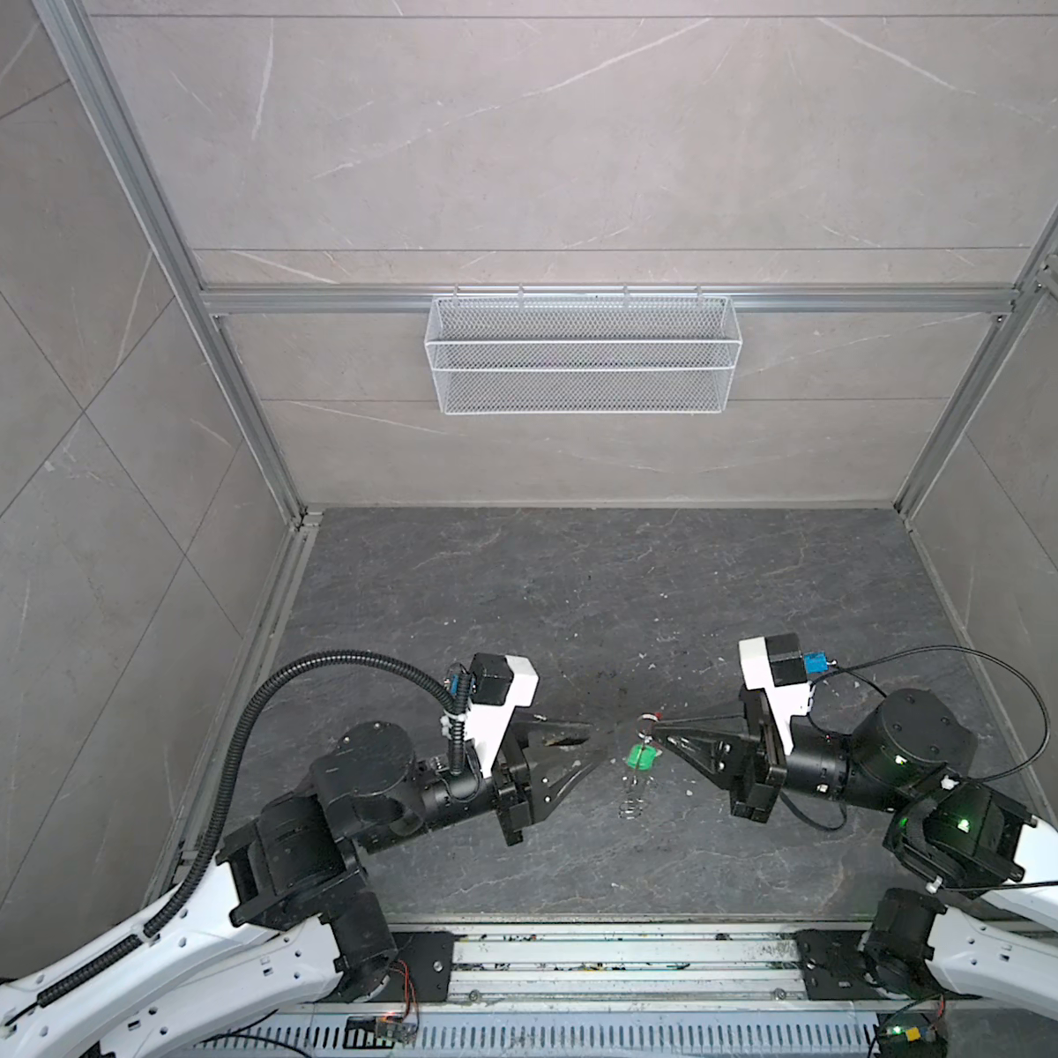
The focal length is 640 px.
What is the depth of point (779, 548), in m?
1.173
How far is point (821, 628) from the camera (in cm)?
106.1
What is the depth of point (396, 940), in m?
0.765
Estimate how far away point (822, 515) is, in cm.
122.7
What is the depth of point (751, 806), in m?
0.513
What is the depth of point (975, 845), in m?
0.482
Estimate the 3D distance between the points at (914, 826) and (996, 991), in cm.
25.5
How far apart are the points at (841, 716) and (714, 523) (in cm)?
41.5
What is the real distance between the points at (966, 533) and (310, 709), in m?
1.115
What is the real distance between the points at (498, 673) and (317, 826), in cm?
17.8
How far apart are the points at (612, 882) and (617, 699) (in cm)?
26.0
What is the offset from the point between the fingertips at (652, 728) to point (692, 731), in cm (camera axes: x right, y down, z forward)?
3.1, -0.2, -1.7
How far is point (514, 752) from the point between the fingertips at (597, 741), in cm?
8.8
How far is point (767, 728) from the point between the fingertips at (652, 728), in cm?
9.5
